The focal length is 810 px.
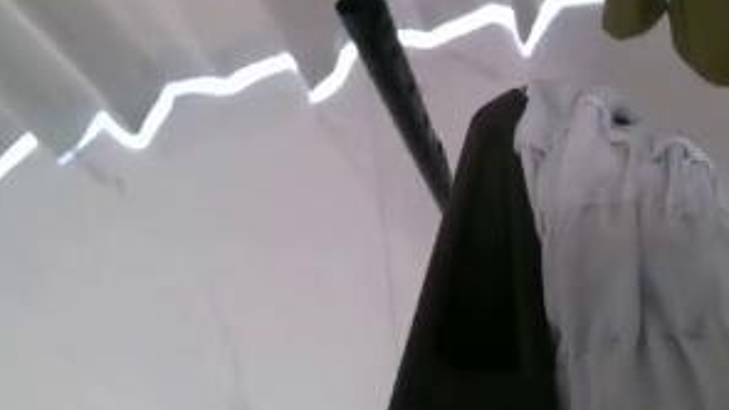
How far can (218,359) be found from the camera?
1.351m

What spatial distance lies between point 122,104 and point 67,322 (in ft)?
1.351

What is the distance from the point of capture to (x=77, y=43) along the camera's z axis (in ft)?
4.800

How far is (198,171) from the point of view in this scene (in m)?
1.566

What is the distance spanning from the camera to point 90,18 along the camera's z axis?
1.447 m

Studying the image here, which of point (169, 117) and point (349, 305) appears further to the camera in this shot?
point (169, 117)

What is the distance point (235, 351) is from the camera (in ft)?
4.426

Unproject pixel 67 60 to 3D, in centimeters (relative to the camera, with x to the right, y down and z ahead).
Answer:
(-51.3, -25.6, 146.7)

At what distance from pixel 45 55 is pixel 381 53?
106.1cm

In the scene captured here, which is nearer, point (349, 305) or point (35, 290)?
point (349, 305)

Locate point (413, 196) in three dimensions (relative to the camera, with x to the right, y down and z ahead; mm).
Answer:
(90, -15, 1393)

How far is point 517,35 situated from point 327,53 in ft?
1.211

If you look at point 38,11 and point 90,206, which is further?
point 90,206

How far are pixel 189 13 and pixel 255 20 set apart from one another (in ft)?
0.390

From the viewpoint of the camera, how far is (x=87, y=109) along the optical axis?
5.354 feet

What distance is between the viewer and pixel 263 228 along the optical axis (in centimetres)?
145.6

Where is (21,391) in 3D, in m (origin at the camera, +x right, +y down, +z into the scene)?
(-0.561, 0.306, 1.435)

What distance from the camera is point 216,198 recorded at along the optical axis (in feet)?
4.984

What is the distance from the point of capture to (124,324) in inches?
56.72

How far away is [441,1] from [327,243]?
1.690 feet

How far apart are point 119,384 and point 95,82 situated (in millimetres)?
541
